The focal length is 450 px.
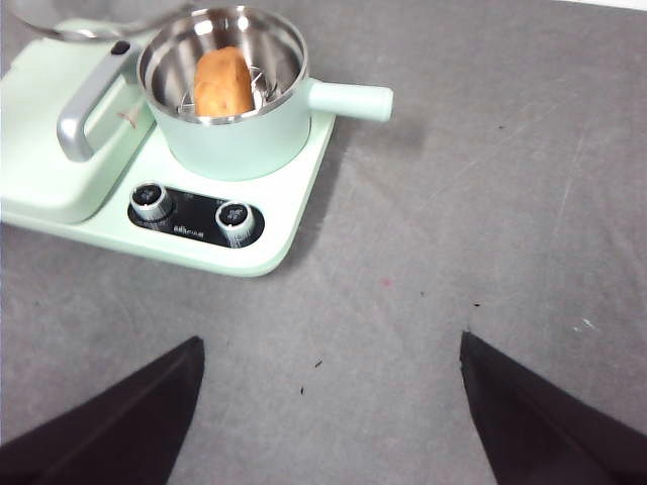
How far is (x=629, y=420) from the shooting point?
39.3 centimetres

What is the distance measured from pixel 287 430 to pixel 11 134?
0.391m

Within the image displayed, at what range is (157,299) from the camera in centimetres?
45.4

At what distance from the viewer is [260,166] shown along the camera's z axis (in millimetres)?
447

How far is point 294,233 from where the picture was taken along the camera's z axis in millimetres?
451

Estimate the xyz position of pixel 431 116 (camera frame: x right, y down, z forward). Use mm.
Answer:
(126, -157, 578)

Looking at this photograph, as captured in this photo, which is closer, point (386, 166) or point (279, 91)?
point (279, 91)

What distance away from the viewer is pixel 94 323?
17.38 inches

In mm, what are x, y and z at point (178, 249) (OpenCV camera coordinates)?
(-142, 8, 423)

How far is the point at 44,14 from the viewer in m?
0.700

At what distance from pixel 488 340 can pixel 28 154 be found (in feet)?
1.550

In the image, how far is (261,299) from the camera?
0.453 metres

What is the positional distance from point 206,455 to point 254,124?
28.4 centimetres

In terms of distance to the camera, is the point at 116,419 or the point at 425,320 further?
the point at 425,320

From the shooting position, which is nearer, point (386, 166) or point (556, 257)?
point (556, 257)

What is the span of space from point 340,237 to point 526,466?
0.403 metres

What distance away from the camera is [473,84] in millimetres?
606
